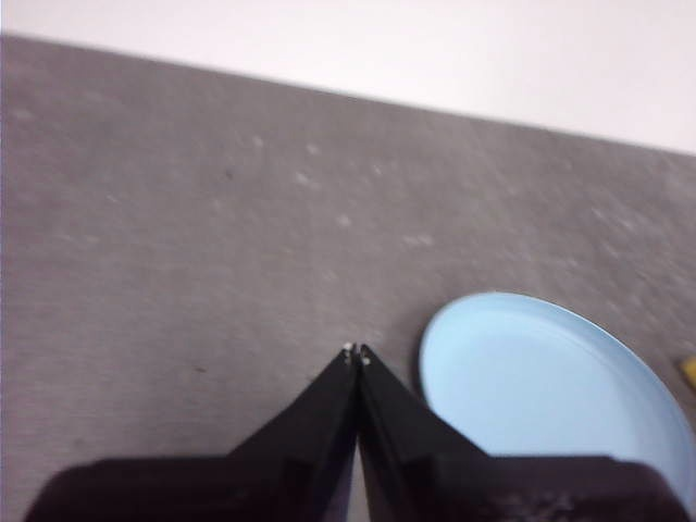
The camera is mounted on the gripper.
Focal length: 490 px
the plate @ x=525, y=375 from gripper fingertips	12 inches
